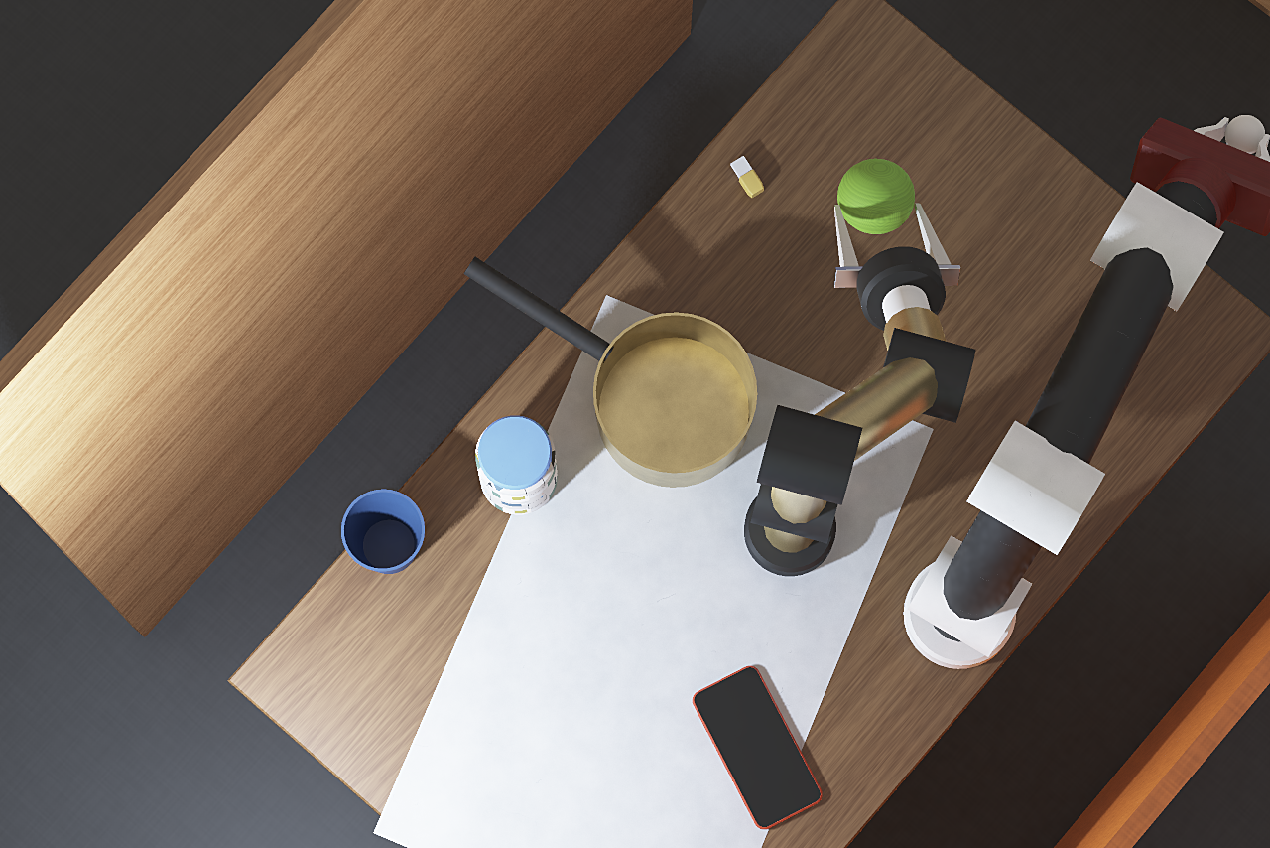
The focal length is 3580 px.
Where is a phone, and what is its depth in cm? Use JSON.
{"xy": [757, 748], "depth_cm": 371.3}
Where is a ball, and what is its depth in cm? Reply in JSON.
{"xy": [1244, 133], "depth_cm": 355.3}
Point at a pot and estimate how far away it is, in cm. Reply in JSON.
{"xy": [657, 387], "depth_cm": 379.3}
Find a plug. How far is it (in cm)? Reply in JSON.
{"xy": [747, 177], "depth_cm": 382.7}
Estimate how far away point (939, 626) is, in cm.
361.5
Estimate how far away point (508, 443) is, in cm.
363.5
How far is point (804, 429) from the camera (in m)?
3.179
